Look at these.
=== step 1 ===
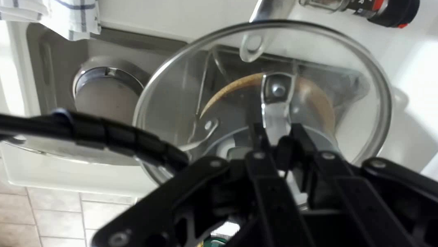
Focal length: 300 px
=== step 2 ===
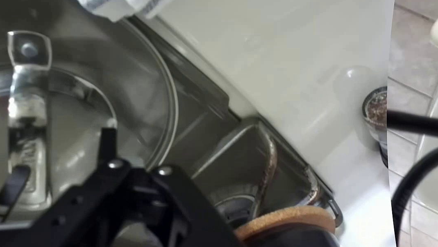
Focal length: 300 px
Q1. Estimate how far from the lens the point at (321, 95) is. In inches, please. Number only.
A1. 9.5

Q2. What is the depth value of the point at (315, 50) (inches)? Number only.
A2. 8.5

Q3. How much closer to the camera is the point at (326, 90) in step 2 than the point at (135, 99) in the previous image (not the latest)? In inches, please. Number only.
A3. 6.8

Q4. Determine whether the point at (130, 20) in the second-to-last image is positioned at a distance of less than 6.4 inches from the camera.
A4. nope

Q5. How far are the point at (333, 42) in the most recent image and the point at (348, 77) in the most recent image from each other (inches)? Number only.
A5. 1.4

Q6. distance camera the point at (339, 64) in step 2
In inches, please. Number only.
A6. 8.9

